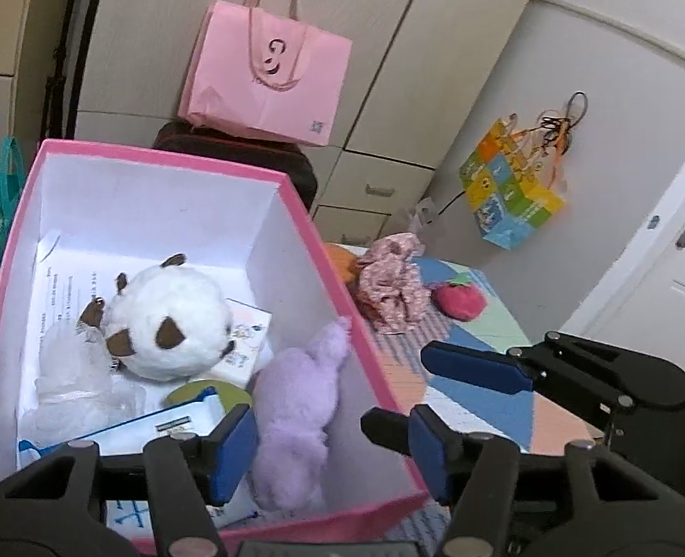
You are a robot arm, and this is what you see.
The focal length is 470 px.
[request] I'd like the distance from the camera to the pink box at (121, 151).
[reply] 12.4 inches
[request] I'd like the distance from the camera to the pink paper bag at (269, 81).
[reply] 35.2 inches
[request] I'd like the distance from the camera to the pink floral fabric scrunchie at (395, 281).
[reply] 18.4 inches
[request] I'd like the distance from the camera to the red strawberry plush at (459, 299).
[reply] 20.4 inches
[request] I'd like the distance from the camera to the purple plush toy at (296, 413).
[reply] 10.5 inches
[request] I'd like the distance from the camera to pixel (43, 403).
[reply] 8.7 inches
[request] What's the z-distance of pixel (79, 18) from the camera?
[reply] 34.1 inches
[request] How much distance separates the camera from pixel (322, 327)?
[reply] 12.3 inches
